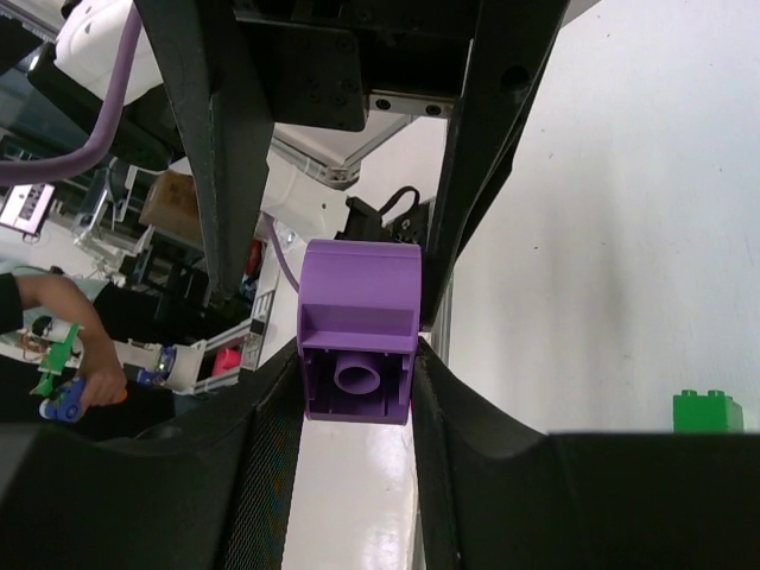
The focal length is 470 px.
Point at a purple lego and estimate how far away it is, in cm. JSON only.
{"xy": [360, 293], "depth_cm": 12.1}
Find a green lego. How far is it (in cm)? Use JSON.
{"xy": [714, 412], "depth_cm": 29.9}
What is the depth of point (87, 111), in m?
0.350
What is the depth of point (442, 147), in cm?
70.5
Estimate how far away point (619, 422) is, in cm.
37.2
